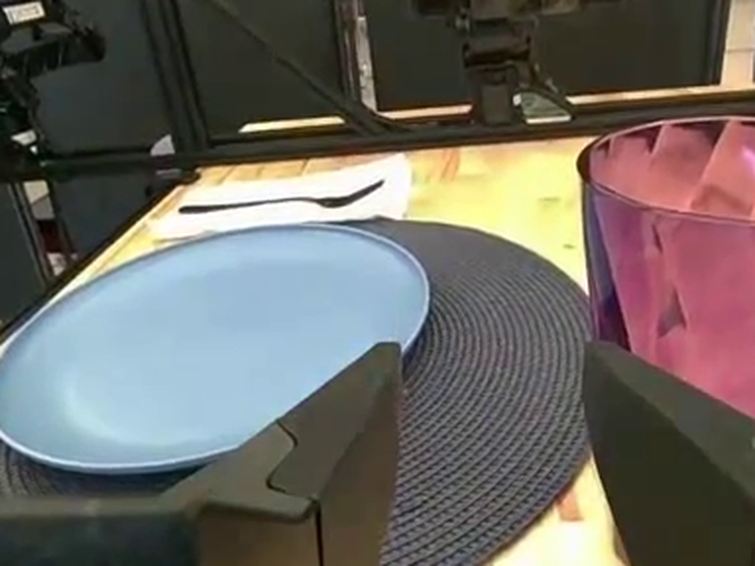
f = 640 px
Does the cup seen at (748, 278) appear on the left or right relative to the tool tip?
Right.

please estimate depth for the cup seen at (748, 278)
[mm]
159 millimetres.

